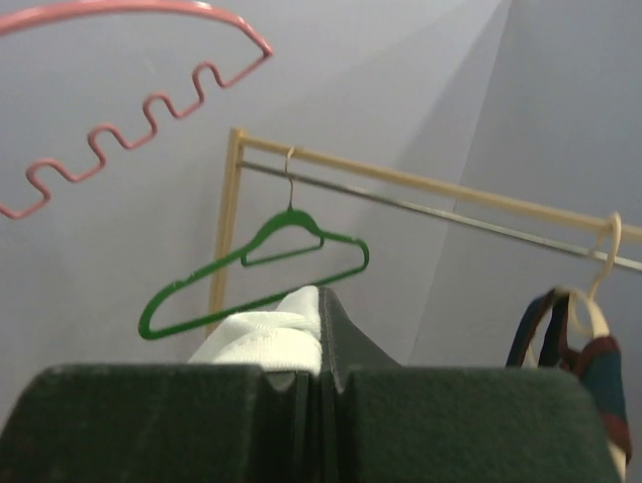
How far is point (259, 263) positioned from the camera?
0.732m

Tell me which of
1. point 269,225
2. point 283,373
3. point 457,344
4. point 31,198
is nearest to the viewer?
point 283,373

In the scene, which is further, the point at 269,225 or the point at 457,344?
the point at 457,344

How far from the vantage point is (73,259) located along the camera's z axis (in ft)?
2.082

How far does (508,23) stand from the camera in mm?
772

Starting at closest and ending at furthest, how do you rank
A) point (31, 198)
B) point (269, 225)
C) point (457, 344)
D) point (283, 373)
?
point (283, 373) → point (269, 225) → point (31, 198) → point (457, 344)

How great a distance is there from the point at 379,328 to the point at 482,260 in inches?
10.85

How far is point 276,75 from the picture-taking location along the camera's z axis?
0.660 metres

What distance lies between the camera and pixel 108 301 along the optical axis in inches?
26.62

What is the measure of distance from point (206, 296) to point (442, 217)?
467 mm

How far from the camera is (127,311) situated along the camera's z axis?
0.693 m

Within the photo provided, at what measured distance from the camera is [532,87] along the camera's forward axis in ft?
2.354

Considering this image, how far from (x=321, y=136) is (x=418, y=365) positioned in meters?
0.587

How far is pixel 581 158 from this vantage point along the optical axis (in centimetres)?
62.8

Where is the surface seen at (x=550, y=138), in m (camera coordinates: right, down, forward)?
(0.395, -0.178, 0.679)

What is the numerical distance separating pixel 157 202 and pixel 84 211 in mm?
108

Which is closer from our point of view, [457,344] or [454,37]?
[454,37]

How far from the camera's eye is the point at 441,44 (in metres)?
0.742

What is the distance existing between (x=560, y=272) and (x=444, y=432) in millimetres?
726

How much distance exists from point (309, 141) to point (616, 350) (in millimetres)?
547

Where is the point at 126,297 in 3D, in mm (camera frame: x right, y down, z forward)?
(-337, 97, 685)

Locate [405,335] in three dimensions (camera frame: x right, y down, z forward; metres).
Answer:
(0.203, 0.225, 0.947)

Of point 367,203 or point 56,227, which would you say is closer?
point 56,227
